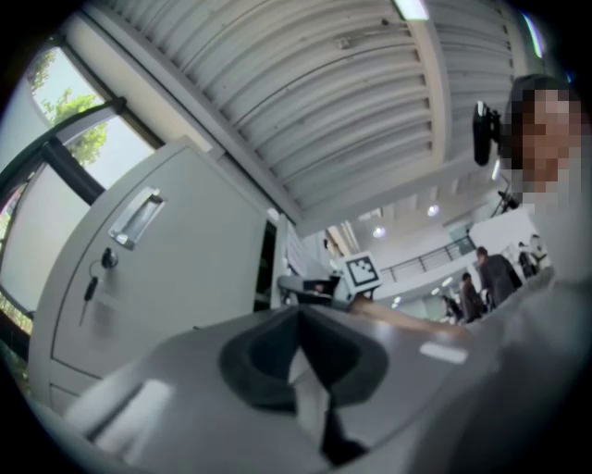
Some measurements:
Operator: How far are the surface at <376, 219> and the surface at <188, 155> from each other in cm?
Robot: 648.2
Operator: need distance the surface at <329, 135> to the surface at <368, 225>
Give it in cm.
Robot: 550.9
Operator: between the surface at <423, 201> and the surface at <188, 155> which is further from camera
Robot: surface at <423, 201>
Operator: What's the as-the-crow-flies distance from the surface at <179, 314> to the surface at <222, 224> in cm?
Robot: 18.5
